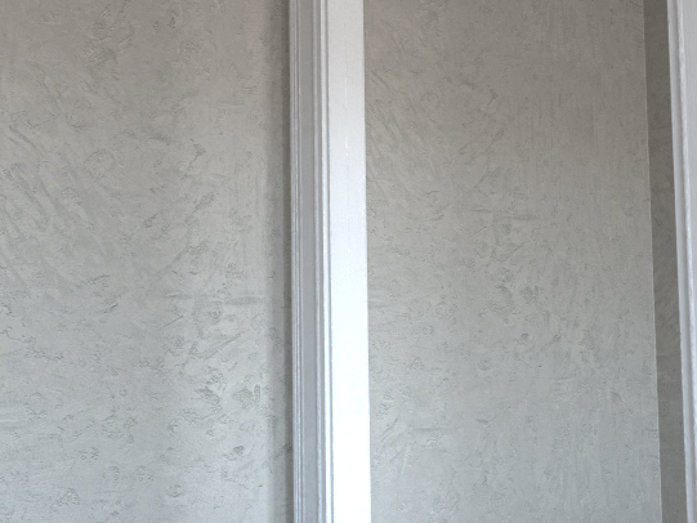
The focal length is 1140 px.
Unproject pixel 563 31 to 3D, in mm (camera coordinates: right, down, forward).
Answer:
(1068, -1142, 5646)

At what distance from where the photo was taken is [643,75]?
603cm

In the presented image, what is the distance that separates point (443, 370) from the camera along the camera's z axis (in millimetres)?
4991

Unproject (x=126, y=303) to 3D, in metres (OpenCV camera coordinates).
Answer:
(-0.79, 0.15, 4.05)

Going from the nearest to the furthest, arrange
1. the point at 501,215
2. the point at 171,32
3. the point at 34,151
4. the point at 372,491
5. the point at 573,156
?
the point at 34,151 → the point at 171,32 → the point at 372,491 → the point at 501,215 → the point at 573,156

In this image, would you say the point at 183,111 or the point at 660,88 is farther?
the point at 660,88

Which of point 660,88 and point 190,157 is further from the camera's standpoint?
point 660,88

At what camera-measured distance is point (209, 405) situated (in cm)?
424

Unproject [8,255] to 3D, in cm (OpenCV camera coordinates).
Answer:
(-113, -2, 379)

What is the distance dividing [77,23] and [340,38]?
995 mm

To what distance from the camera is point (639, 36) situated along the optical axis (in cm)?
603

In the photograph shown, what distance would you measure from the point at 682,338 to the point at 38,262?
2113 mm

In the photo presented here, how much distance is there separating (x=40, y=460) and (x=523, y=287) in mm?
2456

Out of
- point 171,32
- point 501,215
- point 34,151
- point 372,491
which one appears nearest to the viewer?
point 34,151

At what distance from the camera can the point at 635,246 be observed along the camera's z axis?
19.3 feet

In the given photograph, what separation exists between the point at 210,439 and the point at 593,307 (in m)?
2.27

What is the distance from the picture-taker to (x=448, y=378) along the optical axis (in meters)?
5.01

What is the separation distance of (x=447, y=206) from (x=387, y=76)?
2.10 feet

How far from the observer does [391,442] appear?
4777 millimetres

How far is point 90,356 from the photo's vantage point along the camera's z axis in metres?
3.96

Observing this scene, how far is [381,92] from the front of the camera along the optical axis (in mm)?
4874

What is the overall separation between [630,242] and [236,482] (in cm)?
262
